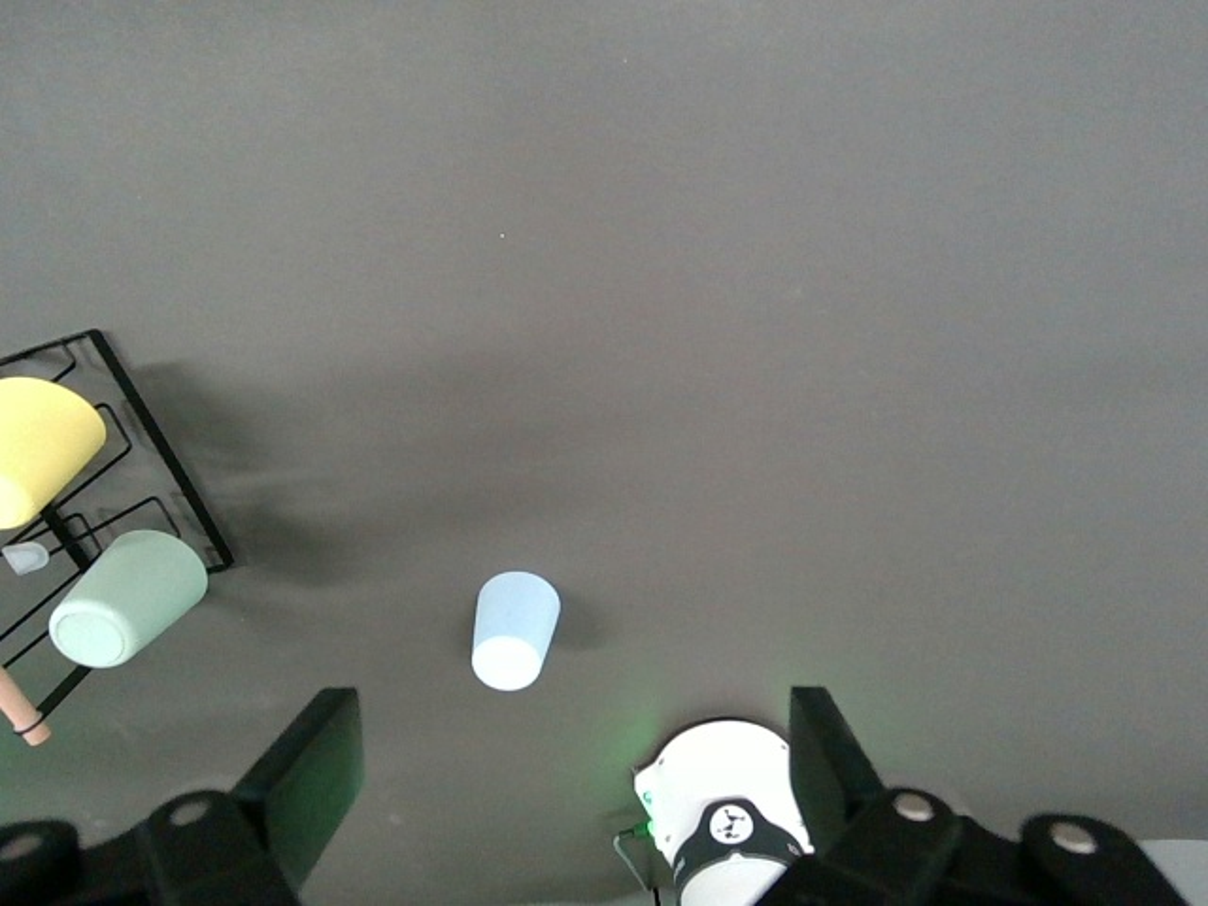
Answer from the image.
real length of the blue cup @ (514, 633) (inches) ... 4
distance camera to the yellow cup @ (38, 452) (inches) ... 19
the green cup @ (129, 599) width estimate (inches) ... 3
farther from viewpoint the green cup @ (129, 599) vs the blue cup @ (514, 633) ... blue cup
